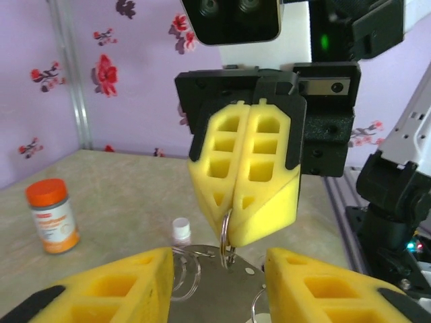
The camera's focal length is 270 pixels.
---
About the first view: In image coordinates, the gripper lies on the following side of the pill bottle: right.
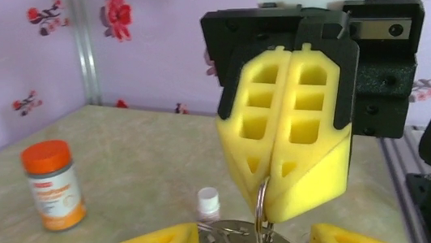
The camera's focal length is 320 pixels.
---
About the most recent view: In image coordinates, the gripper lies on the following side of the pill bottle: right.
